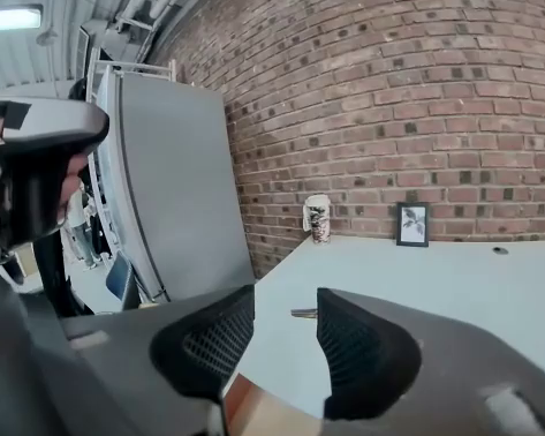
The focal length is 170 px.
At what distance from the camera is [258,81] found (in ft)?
2.198

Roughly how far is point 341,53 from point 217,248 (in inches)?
37.49

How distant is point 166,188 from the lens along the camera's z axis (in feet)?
1.939

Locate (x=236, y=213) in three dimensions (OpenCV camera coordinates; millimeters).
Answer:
(-183, -20, 885)

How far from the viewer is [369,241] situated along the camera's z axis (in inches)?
23.14

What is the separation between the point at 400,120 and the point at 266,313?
0.681m

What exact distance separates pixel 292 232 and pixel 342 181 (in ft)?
1.130

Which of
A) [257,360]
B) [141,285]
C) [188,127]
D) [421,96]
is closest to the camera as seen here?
[257,360]

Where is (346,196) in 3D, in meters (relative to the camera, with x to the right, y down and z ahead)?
(0.281, -0.080, 0.627)

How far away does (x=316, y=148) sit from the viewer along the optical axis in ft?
2.075

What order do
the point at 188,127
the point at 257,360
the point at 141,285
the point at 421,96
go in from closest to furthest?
the point at 257,360
the point at 421,96
the point at 141,285
the point at 188,127

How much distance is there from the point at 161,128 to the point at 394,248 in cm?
92.5

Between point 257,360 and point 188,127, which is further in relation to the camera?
point 188,127

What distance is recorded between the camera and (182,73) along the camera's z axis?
96.7 cm

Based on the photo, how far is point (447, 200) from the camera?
16.33 inches

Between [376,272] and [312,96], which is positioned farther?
[312,96]

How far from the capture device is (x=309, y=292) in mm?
416

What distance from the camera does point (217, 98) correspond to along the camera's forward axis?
0.715m

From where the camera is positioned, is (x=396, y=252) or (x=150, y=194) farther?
(x=150, y=194)

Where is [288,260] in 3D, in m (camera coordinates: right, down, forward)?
(0.054, 0.143, 0.586)

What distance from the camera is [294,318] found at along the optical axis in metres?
0.346

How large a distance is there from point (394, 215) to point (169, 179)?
83.3 centimetres

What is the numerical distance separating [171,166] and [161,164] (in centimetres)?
3.7
